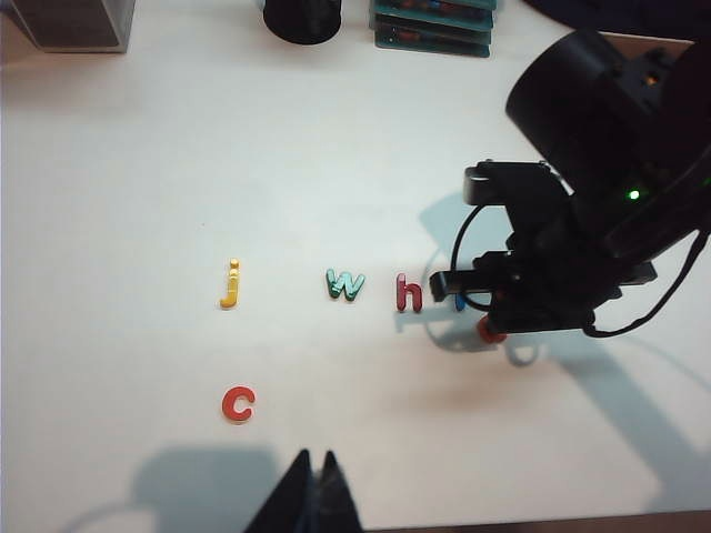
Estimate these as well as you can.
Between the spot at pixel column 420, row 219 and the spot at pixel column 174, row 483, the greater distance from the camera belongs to the spot at pixel column 420, row 219.
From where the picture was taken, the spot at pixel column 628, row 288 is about 459mm away.
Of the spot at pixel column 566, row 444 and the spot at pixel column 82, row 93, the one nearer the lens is the spot at pixel column 566, row 444.
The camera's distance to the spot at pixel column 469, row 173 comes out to 368mm.
